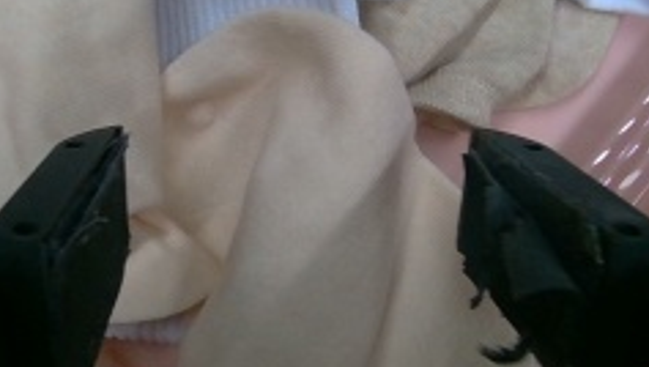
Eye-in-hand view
Of the spot at pixel (69,201) and the spot at pixel (647,110), the one sitting further away is the spot at pixel (647,110).
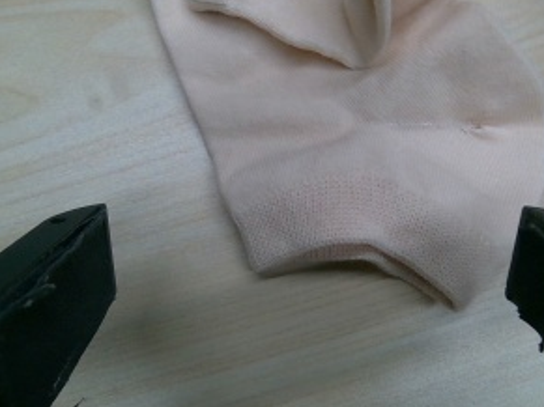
Of the spot at pixel (60,223) and the spot at pixel (242,111), the one sitting further away is the spot at pixel (242,111).
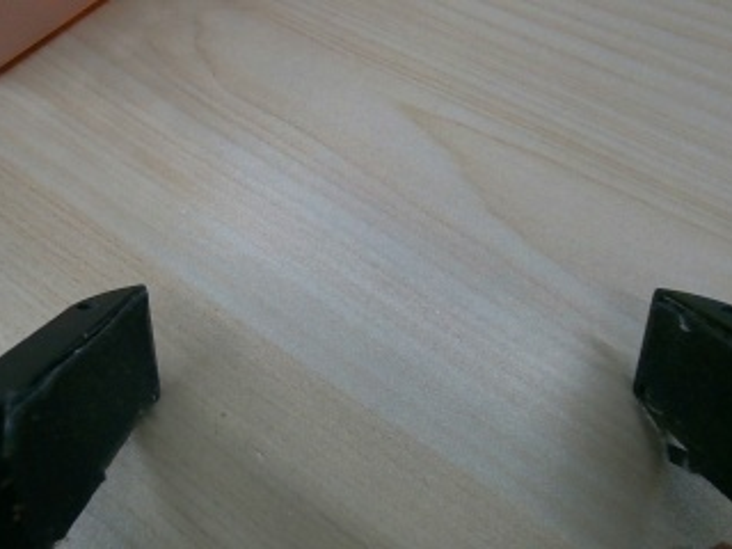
Of the spot at pixel (69,332) and the spot at pixel (142,106), the one sitting further away is the spot at pixel (142,106).
